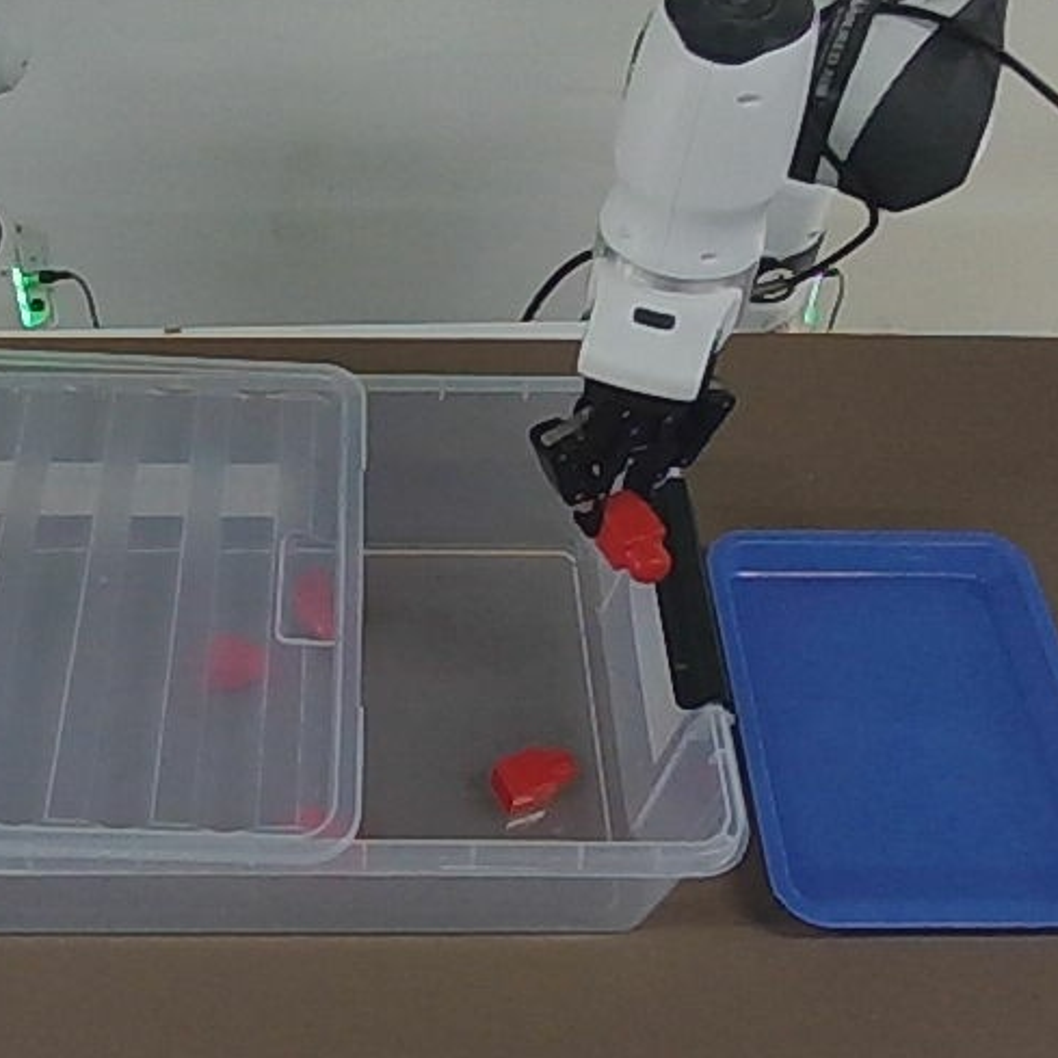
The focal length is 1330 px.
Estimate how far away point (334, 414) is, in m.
0.95
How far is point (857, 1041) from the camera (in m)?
0.88
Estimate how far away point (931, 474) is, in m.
1.16
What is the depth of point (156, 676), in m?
0.82
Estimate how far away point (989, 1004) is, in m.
0.89
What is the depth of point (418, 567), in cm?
109.5
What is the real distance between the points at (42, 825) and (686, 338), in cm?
44.5
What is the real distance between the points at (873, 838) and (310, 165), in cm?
125.0
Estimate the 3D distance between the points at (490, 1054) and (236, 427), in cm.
46.0
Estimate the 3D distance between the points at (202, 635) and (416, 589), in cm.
27.8
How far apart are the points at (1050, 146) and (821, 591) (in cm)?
115.6
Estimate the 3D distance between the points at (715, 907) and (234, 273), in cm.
133.9
